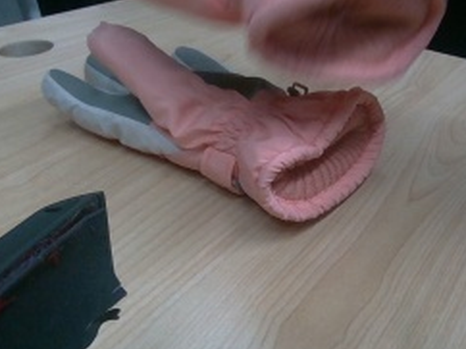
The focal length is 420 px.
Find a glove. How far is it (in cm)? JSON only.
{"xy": [285, 147], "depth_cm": 19.1}
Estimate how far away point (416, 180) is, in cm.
24.2
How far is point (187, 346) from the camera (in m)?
0.156
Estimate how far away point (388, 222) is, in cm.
21.2
